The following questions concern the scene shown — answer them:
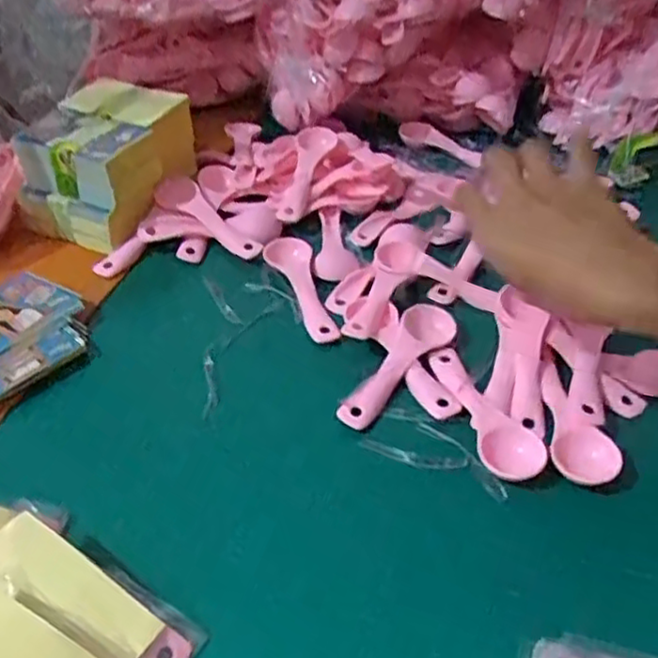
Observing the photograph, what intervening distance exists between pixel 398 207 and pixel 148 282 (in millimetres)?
217

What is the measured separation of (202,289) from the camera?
0.525 m

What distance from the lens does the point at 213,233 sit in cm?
55.9

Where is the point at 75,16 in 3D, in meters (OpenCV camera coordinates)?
(-0.233, -0.288, 0.642)

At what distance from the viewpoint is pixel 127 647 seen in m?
0.313

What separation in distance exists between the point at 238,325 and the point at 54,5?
37.8 cm

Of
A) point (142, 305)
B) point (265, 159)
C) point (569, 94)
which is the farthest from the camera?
point (569, 94)

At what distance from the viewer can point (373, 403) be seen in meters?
0.426

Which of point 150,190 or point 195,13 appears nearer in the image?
point 150,190

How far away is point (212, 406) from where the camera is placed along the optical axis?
441 millimetres

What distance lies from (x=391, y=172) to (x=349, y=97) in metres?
0.084

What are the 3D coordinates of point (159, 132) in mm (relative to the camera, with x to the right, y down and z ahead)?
(-137, -160, 565)

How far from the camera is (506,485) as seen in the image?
0.388 metres

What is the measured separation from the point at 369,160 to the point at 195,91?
0.733 feet

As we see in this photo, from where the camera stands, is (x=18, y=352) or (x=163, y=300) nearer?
(x=18, y=352)

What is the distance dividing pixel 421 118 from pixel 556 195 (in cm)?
33.7

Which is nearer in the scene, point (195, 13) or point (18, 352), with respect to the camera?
point (18, 352)

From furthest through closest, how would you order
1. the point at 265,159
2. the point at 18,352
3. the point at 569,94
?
1. the point at 569,94
2. the point at 265,159
3. the point at 18,352

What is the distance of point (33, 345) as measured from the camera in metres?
0.460

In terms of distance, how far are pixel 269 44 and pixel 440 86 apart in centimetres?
16.2

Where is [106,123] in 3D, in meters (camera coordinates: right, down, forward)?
(-0.176, -0.163, 0.553)

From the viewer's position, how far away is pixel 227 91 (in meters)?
0.700

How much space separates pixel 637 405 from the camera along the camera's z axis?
42.0 centimetres
